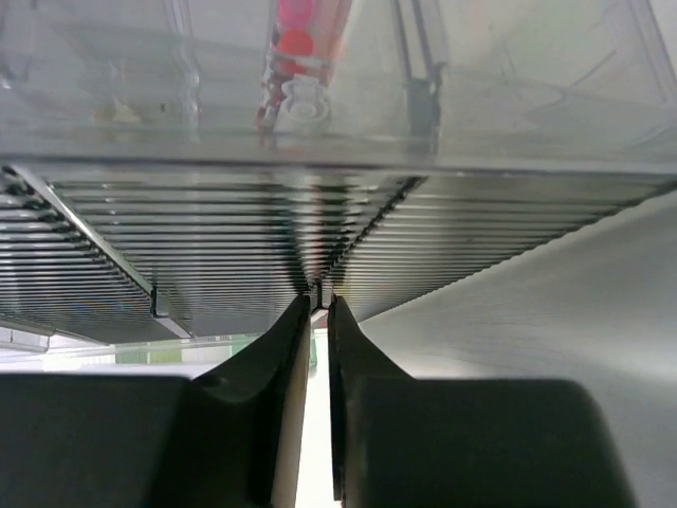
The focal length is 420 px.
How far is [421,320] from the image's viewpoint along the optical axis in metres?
0.19

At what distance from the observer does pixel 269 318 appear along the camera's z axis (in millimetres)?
209

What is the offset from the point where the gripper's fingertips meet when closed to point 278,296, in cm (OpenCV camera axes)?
(-1.7, -0.2, 1.3)

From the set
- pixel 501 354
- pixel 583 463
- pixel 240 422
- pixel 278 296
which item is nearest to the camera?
pixel 583 463

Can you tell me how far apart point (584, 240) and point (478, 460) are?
88mm

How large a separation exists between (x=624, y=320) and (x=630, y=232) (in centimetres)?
1.9

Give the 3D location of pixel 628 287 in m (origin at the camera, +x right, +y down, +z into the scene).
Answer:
(0.063, 0.006, 0.088)

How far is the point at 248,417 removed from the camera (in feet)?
0.20

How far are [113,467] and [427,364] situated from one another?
16.8 cm

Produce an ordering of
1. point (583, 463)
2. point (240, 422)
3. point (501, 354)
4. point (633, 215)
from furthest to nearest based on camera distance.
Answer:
point (501, 354) → point (633, 215) → point (240, 422) → point (583, 463)

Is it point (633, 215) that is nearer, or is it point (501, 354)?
point (633, 215)

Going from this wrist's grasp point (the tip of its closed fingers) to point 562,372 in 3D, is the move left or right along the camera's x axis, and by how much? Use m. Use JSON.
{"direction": "right", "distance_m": 0.065}

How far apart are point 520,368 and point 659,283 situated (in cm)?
5.1

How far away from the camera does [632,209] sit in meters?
0.09

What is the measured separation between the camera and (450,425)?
32 mm

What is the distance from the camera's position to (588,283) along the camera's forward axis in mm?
99

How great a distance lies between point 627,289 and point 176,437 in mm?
93

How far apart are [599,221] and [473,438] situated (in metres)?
0.09

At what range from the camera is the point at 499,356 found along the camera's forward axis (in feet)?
0.44

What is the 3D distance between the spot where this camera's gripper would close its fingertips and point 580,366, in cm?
8.2

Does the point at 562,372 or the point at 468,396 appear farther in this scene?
the point at 562,372

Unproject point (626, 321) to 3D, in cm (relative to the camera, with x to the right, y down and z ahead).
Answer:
(6.2, 1.3, 8.9)

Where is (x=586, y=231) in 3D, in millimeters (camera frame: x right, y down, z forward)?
(61, -7, 100)

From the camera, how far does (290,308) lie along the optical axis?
0.13m

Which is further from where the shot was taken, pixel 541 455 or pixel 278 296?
pixel 278 296

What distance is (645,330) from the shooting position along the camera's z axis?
8.5cm
